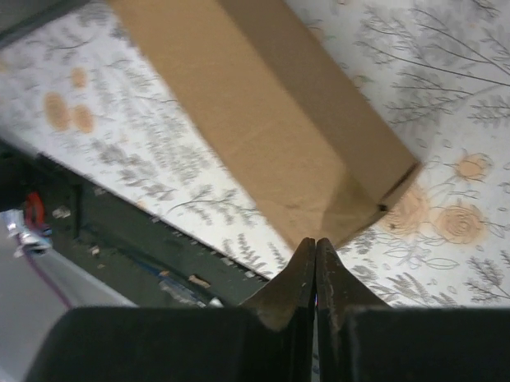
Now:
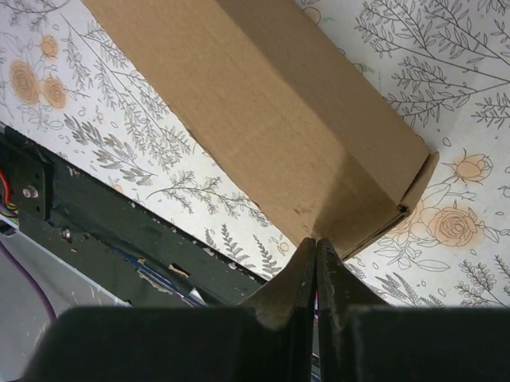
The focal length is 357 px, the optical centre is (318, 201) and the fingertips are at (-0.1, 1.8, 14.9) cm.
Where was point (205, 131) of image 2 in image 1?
[210, 129]
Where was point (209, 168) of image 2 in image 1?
[226, 181]
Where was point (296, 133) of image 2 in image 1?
[291, 135]
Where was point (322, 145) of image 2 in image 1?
[313, 148]
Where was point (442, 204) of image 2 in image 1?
[447, 203]
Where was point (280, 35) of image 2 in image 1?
[286, 53]
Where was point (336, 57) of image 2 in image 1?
[338, 71]
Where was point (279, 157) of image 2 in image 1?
[274, 156]
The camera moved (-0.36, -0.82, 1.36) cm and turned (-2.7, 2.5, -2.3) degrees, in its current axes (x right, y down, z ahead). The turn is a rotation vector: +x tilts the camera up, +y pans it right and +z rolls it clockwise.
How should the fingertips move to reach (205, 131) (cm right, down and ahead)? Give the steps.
Same point in image 1: (210, 129)
Lens distortion: too large to triangulate
Estimated depth ≈ 15.6 cm
Right of the camera = (x - centre x) * depth / focal length = (205 - 318) * 15.6 / 357 = -4.9 cm
Down from the camera = (y - centre y) * depth / focal length = (131 - 201) * 15.6 / 357 = -3.1 cm
From the fingertips = (right, down, depth) - fingertips = (-4.9, -3.1, 15.6) - (-0.1, 1.8, 14.9) = (-4.8, -4.9, 0.7) cm
Is that point where the fingertips would close? no
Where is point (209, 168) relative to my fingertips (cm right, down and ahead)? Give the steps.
Same point in image 1: (226, 181)
Lens distortion: small
Without the rotation = (226, 181) rotated by (2.7, -2.5, 2.3) degrees = (210, 160)
Disparity in y = 160 - 168 = -8 px, too small to triangulate
Estimated depth ≈ 28.2 cm
Right of the camera = (x - centre x) * depth / focal length = (209 - 318) * 28.2 / 357 = -8.6 cm
Down from the camera = (y - centre y) * depth / focal length = (168 - 201) * 28.2 / 357 = -2.6 cm
From the fingertips = (right, down, depth) - fingertips = (-8.6, -2.6, 28.2) - (-0.1, 1.8, 14.9) = (-8.5, -4.4, 13.3) cm
Is that point where the fingertips would close? no
